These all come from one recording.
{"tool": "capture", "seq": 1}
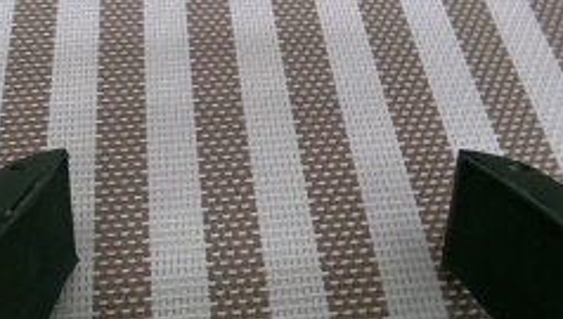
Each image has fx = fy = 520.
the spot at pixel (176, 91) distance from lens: 11.9 cm
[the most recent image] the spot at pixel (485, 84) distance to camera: 13.0 cm
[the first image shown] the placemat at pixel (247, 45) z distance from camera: 12.8 cm
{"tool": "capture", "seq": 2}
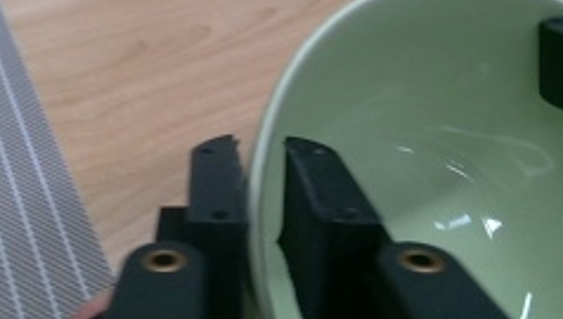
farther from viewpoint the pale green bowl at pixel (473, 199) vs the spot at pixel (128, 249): The spot at pixel (128, 249)
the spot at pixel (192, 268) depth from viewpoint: 6.6 cm
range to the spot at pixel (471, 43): 12.9 cm
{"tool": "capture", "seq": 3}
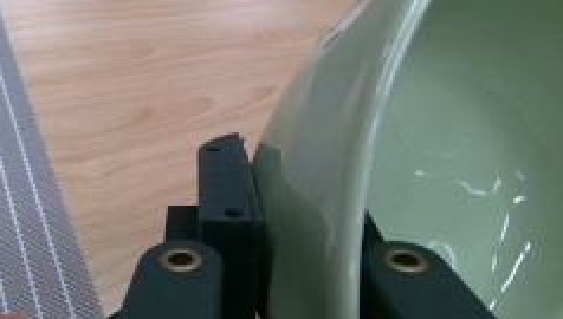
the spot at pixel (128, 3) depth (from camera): 40.2 cm
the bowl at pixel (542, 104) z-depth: 17.3 cm
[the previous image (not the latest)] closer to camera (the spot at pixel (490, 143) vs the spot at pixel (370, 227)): The spot at pixel (370, 227)
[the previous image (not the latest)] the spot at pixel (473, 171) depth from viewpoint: 16.7 cm
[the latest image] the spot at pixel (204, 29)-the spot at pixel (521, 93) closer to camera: The spot at pixel (521, 93)
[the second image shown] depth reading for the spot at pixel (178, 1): 32.7 cm
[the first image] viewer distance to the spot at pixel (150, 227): 10.3 cm
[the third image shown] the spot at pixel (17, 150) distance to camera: 26.5 cm
